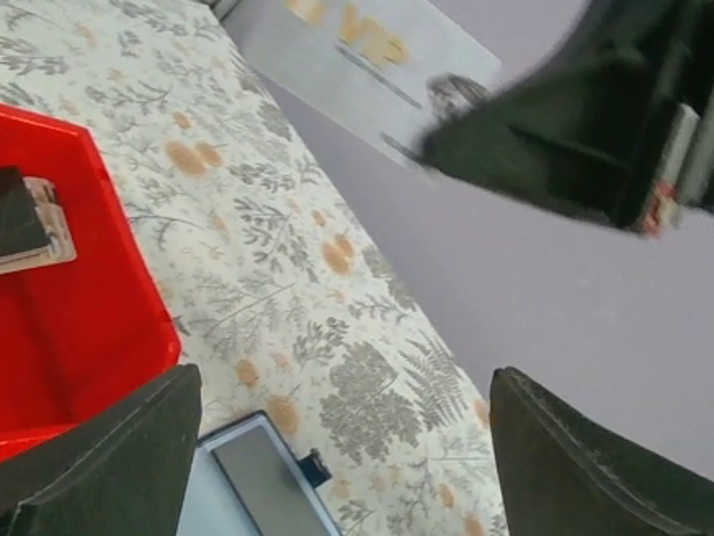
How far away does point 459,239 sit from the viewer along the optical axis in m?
0.834

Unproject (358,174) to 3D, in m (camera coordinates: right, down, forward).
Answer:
(0.002, -0.115, 0.871)

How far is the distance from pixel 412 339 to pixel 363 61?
51.1 centimetres

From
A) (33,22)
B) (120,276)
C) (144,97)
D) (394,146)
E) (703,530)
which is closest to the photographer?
(703,530)

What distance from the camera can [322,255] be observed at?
689 mm

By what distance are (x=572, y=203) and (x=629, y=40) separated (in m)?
0.063

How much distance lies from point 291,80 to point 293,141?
1.879ft

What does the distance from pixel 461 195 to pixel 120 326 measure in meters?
0.553

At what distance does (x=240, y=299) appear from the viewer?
1.775ft

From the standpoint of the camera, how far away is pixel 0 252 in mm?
327

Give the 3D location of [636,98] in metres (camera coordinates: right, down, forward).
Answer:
(0.107, -0.065, 0.270)

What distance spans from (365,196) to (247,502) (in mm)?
524

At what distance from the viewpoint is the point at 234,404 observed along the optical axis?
46.2 centimetres

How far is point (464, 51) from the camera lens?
0.261m

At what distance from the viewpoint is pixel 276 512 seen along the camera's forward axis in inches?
16.33

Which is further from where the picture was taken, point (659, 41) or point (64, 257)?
point (64, 257)

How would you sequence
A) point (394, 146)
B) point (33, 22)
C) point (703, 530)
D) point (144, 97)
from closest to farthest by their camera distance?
point (703, 530) → point (394, 146) → point (33, 22) → point (144, 97)

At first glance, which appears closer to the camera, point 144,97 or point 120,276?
point 120,276

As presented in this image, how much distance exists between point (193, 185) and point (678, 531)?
556 mm

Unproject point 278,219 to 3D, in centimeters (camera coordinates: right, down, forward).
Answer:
(-7.3, -4.5, 66.1)

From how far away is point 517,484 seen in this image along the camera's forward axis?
0.404ft

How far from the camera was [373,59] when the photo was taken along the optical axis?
0.809 ft

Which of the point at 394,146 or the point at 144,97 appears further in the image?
the point at 144,97
